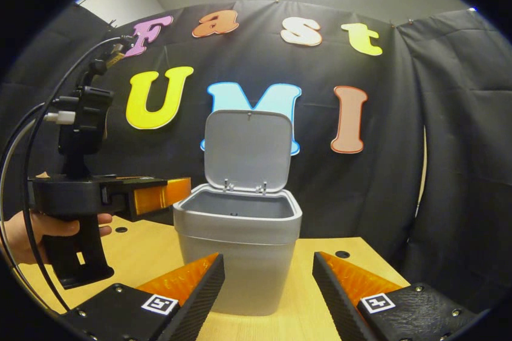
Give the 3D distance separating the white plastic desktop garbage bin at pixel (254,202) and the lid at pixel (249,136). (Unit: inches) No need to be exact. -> 7
